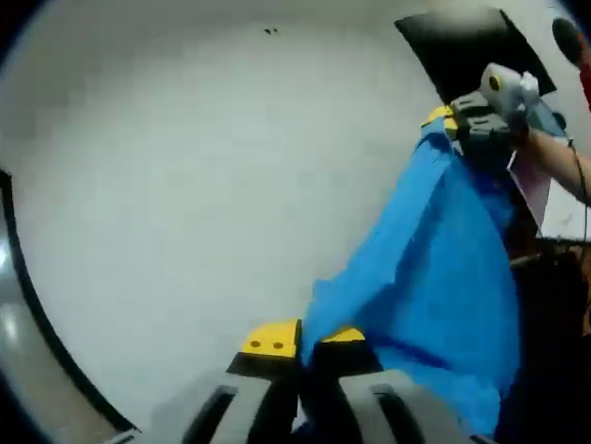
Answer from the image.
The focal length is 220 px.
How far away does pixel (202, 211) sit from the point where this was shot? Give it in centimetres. About 63.8 centimeters.
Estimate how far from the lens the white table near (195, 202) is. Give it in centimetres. About 63.6 centimeters.
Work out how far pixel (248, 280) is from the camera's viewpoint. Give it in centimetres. About 63.7 centimeters.
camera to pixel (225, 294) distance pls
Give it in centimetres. About 60.3 centimeters.
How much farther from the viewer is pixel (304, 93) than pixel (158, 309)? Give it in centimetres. About 34.8 centimeters.
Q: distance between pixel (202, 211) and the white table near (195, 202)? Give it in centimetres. About 3.9 centimeters.
